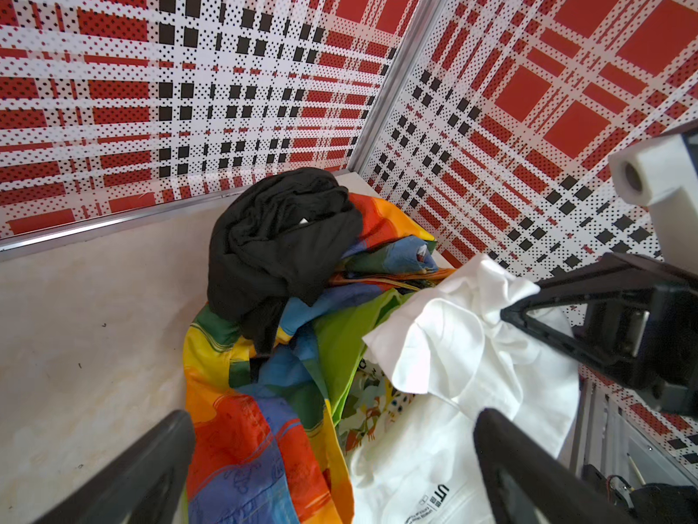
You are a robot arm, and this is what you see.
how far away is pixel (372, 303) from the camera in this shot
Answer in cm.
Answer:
32.4 cm
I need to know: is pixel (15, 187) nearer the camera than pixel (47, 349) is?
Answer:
no
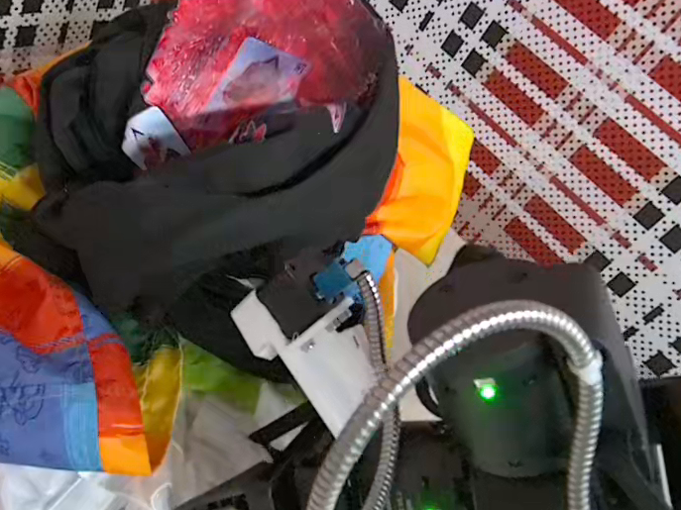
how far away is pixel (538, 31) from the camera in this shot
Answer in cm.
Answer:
71.8 cm
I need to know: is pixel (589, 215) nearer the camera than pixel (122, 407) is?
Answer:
no
